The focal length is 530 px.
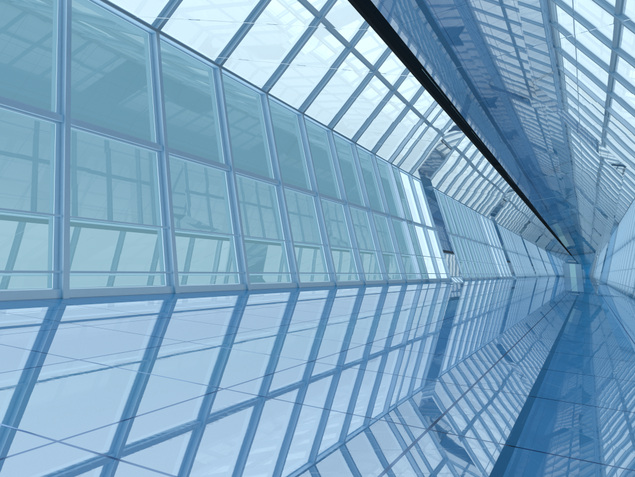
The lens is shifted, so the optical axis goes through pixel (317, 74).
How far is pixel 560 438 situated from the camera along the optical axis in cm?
213

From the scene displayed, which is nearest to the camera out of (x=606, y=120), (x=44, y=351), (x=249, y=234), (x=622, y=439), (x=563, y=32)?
(x=622, y=439)

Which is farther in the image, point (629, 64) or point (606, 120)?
point (606, 120)

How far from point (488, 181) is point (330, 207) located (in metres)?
17.4

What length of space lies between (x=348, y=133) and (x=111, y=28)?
4453 cm

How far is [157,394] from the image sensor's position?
2396 mm

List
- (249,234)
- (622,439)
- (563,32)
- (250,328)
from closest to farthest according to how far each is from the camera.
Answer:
(622,439) < (250,328) < (563,32) < (249,234)

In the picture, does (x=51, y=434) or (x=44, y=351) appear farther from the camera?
(x=44, y=351)

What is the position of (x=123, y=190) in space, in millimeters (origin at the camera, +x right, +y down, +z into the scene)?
(-17563, 10495, 47431)

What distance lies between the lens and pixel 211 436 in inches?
74.9

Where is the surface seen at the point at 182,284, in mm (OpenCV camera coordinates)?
(-10511, 16302, 40916)

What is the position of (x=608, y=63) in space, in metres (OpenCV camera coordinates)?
(5.04, -0.19, 9.09)

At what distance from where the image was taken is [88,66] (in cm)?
5352

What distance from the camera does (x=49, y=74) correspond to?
5393cm

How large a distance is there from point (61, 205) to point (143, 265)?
4117 centimetres

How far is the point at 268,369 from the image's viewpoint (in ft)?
10.1

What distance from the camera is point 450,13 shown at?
6807 mm

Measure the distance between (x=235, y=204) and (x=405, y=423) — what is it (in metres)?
8.36

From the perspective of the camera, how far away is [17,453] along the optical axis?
1645 mm

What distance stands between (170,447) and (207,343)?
7.11ft

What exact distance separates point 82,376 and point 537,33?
7.00 meters

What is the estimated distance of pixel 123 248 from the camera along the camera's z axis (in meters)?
45.3
